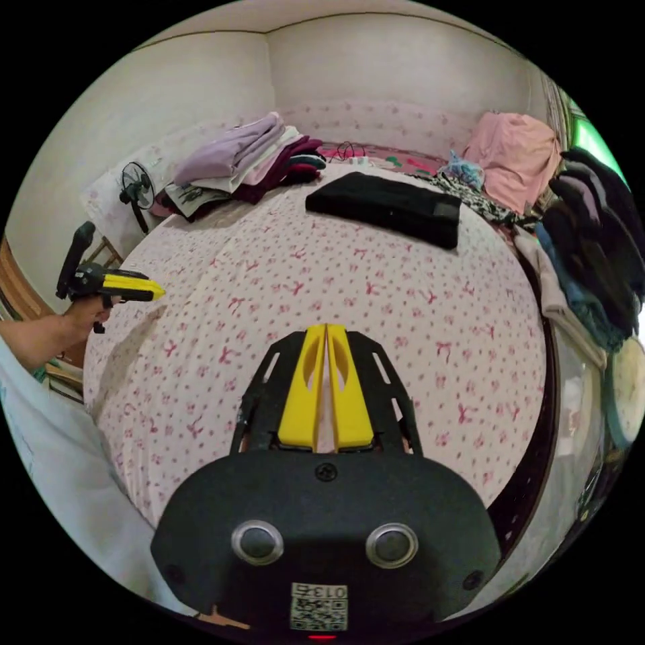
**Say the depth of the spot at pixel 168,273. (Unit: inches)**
I'd estimate 12.7 in.

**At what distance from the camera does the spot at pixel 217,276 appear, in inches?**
Approximately 11.5 in.

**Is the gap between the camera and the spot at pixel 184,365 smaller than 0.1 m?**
No.

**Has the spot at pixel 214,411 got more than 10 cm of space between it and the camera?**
Yes.

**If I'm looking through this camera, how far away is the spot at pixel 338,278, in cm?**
The depth is 27.2 cm.

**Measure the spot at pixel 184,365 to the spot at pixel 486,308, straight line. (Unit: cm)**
Looks like 44.9 cm.

